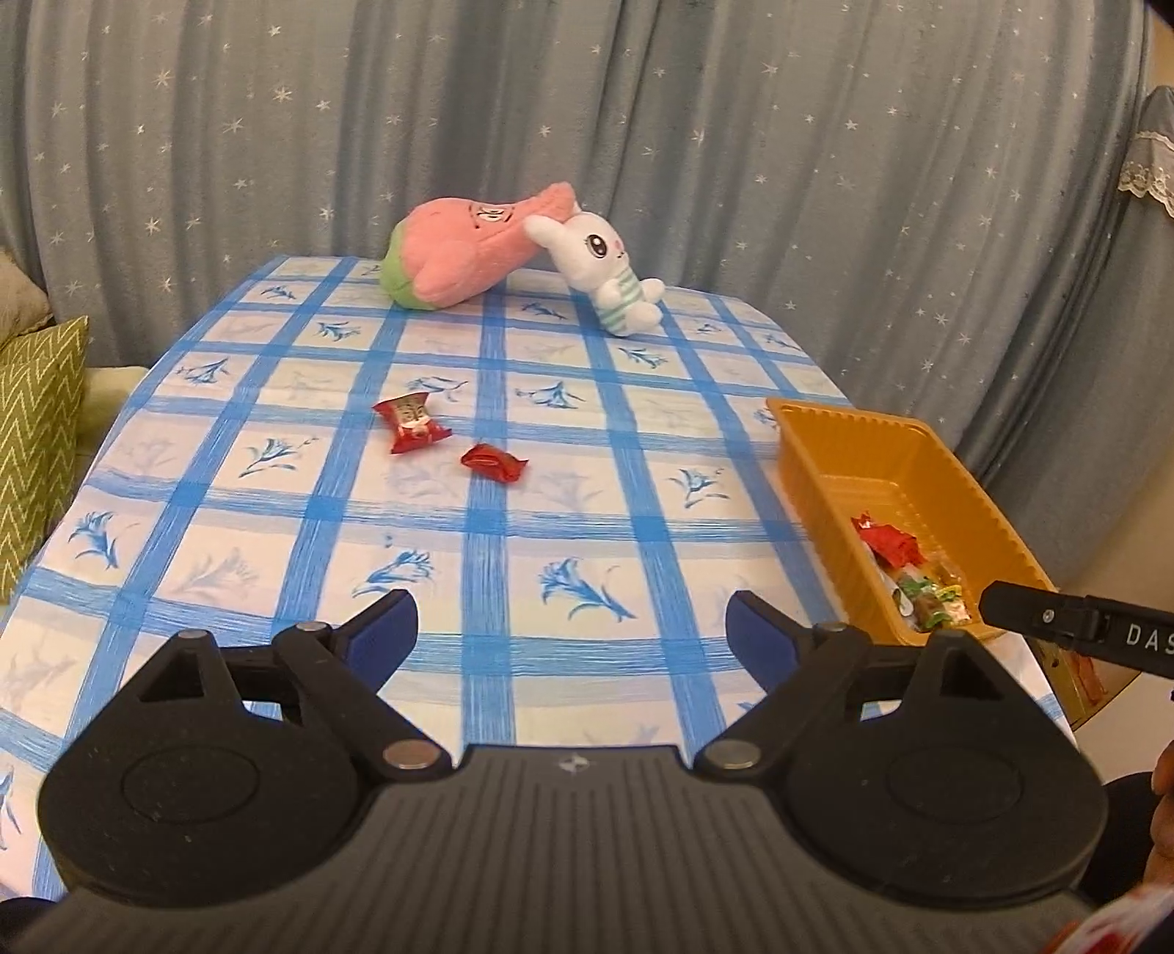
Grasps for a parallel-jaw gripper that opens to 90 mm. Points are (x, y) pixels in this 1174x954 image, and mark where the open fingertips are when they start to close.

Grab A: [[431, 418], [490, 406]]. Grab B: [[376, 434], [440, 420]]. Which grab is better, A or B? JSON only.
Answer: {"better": "B", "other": "finger_hits_object"}

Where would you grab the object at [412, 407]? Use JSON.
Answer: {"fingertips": [[362, 437], [453, 416]]}

